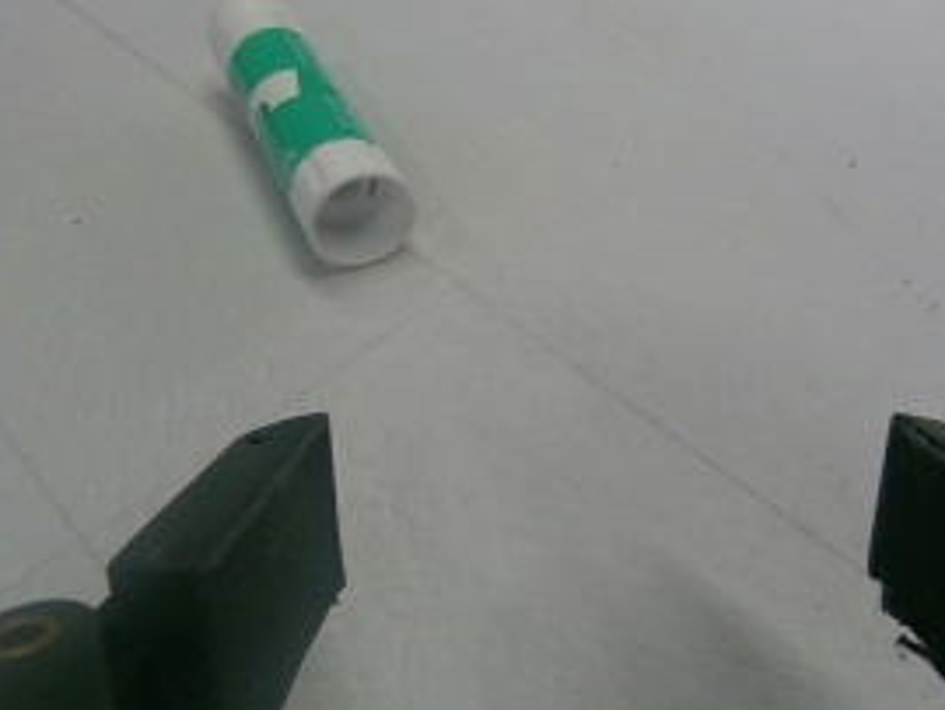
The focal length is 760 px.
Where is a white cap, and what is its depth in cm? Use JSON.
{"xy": [351, 194], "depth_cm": 16.3}
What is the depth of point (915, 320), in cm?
17.0
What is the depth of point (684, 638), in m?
0.126
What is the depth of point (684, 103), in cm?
22.1
